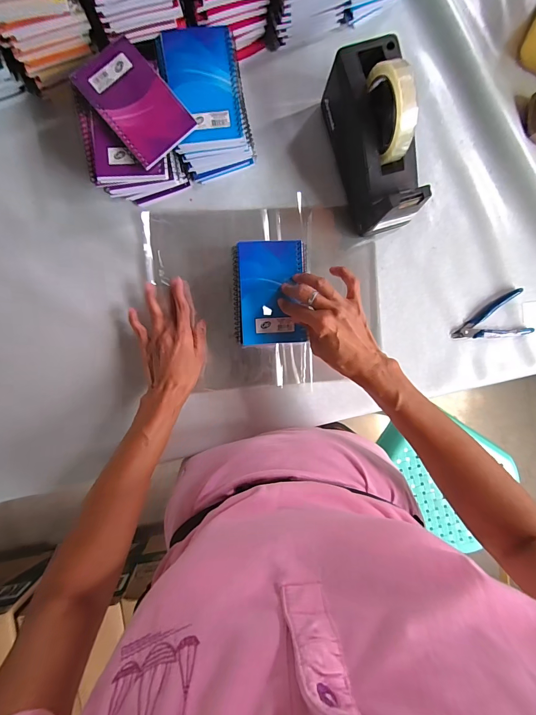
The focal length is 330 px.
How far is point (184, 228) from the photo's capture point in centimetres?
47.1

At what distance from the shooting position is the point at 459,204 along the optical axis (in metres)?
0.501

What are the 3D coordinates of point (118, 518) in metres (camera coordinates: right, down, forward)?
(-0.148, 0.159, 0.330)

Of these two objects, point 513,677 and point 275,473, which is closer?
point 513,677

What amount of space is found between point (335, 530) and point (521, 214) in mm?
553

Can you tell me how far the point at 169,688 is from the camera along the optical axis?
0.152 meters

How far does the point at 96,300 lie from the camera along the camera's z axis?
48.5 centimetres

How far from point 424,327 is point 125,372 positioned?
1.460 feet

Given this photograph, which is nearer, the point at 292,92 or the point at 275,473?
the point at 275,473

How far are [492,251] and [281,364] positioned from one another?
0.367 metres

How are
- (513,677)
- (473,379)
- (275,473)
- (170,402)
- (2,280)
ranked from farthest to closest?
(473,379)
(2,280)
(170,402)
(275,473)
(513,677)

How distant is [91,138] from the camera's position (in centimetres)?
39.9

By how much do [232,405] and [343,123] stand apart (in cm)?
40.5

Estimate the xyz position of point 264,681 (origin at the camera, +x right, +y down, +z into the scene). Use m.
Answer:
(-0.002, 0.146, 0.151)

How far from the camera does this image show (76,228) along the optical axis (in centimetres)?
47.6

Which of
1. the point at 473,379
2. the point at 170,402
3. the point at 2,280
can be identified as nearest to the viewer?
the point at 170,402

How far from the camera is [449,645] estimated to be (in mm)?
160

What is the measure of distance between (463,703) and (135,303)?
1.579ft

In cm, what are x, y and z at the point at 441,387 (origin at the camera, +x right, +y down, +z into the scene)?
(26.3, 4.5, 50.6)

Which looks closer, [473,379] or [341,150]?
[341,150]

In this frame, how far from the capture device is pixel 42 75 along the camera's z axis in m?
0.429

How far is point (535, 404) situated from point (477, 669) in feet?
5.425

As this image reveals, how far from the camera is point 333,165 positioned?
49.4 centimetres
